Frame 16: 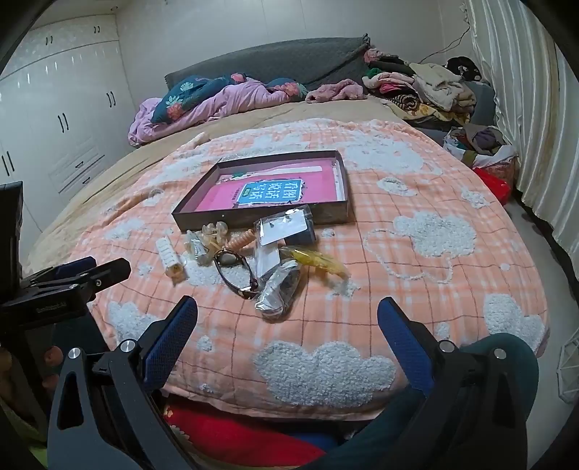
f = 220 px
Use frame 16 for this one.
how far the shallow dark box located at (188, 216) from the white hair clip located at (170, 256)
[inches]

Around 3.5 inches, point to point.

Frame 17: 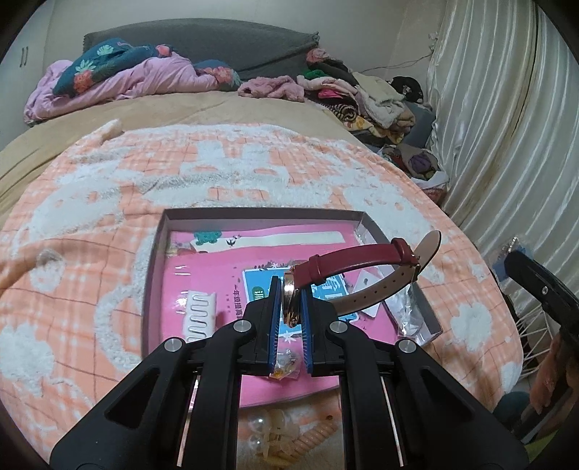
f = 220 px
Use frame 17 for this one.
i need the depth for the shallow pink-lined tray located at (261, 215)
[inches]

Roughly 11.9 inches.

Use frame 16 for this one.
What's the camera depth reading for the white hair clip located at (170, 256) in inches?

11.7 inches.

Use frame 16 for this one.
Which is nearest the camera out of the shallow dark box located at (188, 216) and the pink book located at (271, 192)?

The shallow dark box is the nearer one.

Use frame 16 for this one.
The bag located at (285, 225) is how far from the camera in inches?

11.6 inches or so.

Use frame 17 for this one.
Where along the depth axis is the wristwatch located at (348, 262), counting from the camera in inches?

Depth: 4.1 inches.

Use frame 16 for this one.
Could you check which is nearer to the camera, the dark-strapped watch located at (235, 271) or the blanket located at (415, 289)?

The blanket, I think.

